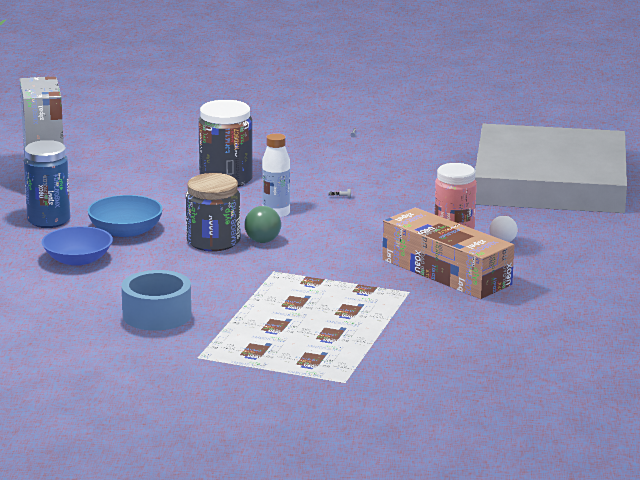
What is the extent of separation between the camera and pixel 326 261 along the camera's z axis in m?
2.90

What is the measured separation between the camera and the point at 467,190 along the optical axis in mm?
2889

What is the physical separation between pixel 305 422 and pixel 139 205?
705mm

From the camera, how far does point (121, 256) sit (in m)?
2.91

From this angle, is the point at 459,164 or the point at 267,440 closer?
the point at 267,440

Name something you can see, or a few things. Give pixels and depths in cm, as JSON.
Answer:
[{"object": "box", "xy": [448, 252], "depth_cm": 279.7}, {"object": "bottle", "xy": [276, 175], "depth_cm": 302.0}]

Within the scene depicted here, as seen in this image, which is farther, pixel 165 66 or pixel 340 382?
pixel 165 66

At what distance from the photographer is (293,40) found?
12.721 feet

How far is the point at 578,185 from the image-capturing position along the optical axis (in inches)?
120.64

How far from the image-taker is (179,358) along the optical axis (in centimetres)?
260.2

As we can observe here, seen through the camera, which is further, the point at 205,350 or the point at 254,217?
the point at 254,217

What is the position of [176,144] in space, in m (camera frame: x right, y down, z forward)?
(-0.248, -0.165, 3.339)

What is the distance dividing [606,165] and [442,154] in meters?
0.31

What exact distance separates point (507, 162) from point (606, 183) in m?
0.17

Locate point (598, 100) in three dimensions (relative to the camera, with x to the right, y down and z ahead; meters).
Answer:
(0.514, -0.257, 3.563)

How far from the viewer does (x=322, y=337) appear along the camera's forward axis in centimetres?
266.2

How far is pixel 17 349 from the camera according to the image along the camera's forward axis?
262.3cm

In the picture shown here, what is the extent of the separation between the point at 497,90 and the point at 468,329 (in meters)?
1.01
